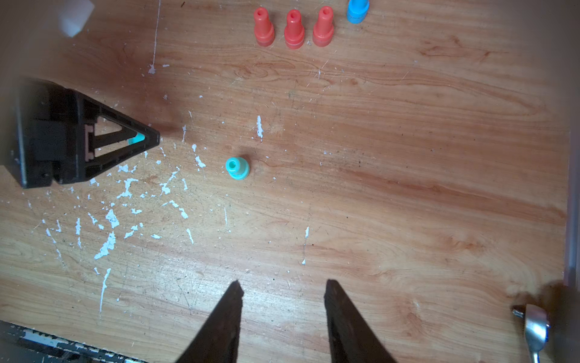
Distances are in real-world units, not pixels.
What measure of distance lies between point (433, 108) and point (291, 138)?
185 millimetres

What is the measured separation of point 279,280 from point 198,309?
10.5 cm

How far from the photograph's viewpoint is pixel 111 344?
25.2 cm

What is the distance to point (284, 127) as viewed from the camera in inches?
10.52

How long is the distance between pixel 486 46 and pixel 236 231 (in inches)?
15.37

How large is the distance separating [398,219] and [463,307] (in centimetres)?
11.5

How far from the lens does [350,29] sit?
0.903ft

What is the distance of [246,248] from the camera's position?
0.835ft

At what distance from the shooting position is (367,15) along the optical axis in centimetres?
27.6

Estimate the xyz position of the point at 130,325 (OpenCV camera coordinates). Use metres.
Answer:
(-0.192, 0.173, 0.253)

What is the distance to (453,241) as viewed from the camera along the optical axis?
24.2 cm

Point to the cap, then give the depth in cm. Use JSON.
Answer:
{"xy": [137, 139], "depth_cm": 24.5}

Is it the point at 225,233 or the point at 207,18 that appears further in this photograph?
the point at 207,18

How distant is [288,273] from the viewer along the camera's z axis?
249mm

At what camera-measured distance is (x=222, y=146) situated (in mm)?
269

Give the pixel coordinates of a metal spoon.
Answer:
(534,327)

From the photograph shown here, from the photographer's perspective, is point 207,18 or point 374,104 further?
point 207,18

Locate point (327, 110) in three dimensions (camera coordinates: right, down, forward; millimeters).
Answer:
(56, -81, 266)
